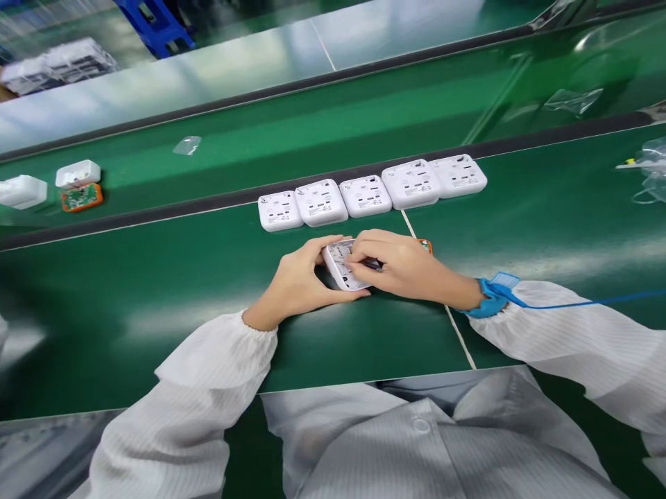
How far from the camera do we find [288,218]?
316 millimetres

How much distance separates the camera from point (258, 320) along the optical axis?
0.234 metres

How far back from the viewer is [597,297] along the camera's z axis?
0.903 ft

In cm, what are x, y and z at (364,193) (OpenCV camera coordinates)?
(4.6, -10.7, 31.7)

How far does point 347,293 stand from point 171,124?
0.611 meters

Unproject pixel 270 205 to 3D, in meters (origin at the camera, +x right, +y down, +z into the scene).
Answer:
(-0.095, -0.089, 0.330)

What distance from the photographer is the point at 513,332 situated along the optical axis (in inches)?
8.06

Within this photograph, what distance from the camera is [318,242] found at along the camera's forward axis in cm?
24.7

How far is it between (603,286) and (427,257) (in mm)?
242

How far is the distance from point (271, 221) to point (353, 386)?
357 millimetres

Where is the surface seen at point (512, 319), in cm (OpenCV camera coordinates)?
(16.4, 8.5, 20.7)

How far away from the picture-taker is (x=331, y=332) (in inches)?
10.77

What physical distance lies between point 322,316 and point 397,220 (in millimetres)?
208

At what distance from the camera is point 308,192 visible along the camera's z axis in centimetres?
31.6

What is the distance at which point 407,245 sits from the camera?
21.3cm

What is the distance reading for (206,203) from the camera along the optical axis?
36.5 cm
